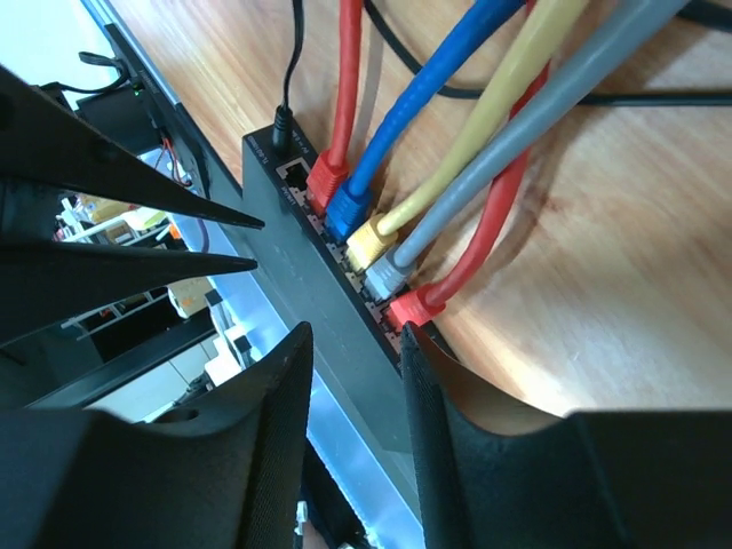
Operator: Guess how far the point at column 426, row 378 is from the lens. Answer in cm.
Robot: 9.9
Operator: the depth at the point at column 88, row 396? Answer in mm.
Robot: 3753
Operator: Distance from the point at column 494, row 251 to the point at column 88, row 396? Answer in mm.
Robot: 4461
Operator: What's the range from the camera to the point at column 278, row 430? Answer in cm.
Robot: 8.9
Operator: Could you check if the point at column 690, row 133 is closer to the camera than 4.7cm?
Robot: No.
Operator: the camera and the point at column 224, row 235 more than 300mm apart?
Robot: Yes.
